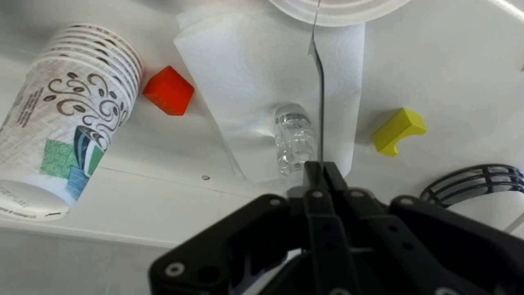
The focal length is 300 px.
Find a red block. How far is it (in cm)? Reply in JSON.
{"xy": [168, 90], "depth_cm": 32.4}
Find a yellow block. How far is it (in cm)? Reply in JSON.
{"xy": [404, 125], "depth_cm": 37.5}
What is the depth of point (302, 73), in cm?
32.5
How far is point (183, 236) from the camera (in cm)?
48.6
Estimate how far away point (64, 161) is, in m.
0.217
